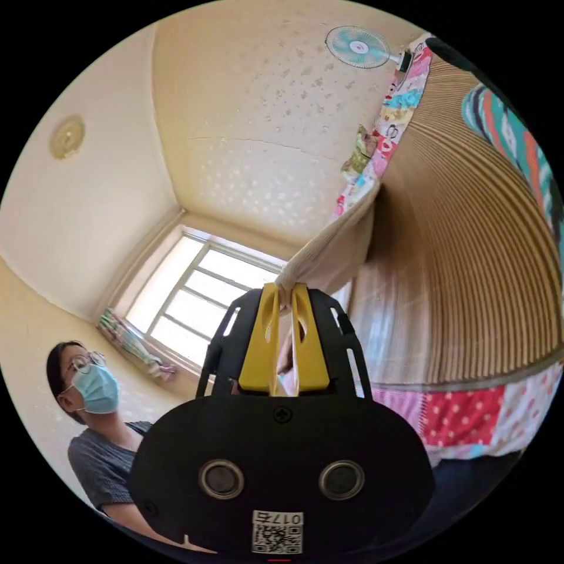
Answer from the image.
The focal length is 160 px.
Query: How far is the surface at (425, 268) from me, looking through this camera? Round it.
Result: Roughly 23 cm
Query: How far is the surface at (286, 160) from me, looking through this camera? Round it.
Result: Roughly 126 cm
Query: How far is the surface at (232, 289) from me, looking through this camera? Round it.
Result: Roughly 210 cm
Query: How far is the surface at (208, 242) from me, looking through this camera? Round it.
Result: Roughly 229 cm
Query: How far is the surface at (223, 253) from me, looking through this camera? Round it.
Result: Roughly 232 cm
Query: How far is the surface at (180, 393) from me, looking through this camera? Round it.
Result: Roughly 132 cm
